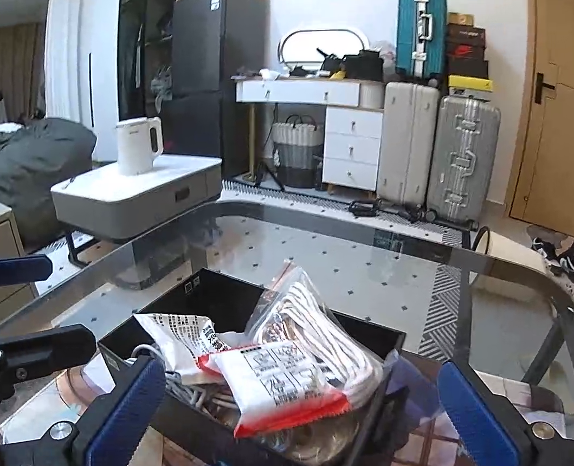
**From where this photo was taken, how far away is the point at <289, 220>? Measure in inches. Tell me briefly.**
Measured from the camera, the point at <289, 220> is 24.0in away.

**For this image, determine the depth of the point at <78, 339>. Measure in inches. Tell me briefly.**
The camera sees the point at <78, 339> at a depth of 4.6in.

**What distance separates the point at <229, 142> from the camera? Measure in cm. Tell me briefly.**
The z-distance from the camera to the point at <229, 142> is 229.5cm.

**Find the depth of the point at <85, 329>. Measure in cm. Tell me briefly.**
Looking through the camera, the point at <85, 329> is about 12.3cm away.

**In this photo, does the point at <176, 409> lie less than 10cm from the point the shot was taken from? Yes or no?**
No

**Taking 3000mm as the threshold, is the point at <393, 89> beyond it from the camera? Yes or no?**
No

